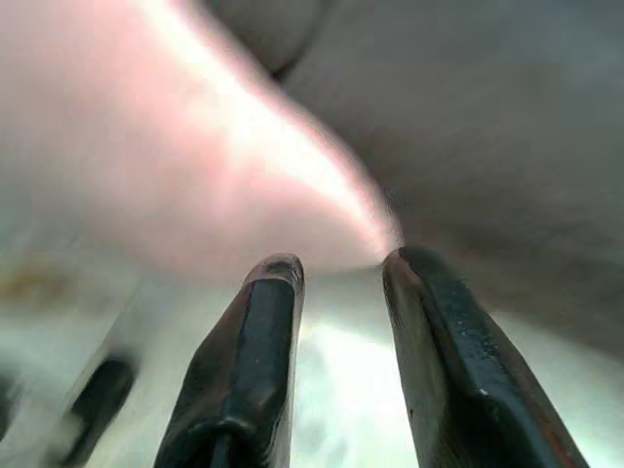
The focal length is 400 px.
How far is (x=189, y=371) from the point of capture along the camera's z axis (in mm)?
62

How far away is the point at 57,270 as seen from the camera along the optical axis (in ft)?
2.720

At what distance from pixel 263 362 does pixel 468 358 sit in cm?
3.0

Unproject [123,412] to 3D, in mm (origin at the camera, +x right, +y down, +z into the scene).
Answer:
(-314, 309, 645)

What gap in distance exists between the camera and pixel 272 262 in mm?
85

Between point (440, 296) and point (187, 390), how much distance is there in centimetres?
4.5

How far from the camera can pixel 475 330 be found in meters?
0.063

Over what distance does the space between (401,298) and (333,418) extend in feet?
2.149

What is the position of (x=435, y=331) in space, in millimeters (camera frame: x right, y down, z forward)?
(20, 17, 64)

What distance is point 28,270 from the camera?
2.718ft

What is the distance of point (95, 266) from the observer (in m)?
0.833

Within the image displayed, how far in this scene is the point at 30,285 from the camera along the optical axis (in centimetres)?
81.4

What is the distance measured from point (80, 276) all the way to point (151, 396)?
0.328 metres

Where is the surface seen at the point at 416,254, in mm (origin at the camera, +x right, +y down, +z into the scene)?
(23, 6, 86)

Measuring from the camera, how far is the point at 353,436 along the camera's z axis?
0.650 metres

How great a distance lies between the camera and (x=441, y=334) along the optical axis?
2.45 inches
